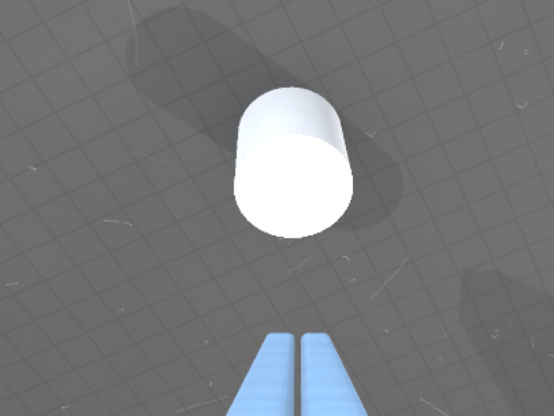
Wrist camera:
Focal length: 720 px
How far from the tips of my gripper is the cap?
approximately 2.2 inches
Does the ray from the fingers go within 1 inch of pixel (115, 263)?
no
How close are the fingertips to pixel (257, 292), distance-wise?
approximately 3.8 inches
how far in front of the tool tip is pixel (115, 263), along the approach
approximately 3.2 inches
